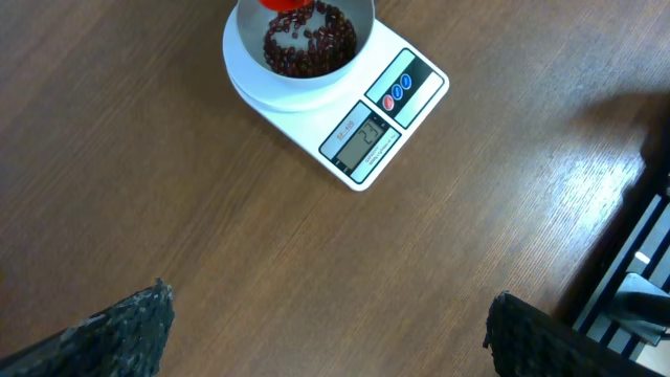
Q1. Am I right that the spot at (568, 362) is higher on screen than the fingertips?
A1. No.

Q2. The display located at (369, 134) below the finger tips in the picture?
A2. No.

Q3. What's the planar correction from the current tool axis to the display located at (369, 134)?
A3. Go 3.4 centimeters to the right and 2.9 centimeters down.

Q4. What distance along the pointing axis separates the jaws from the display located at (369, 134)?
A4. Roughly 26.0 centimeters ahead of the tips.

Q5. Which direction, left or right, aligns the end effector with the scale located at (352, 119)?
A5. Should be right.

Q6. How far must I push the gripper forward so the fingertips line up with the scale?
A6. 26.6 centimeters.

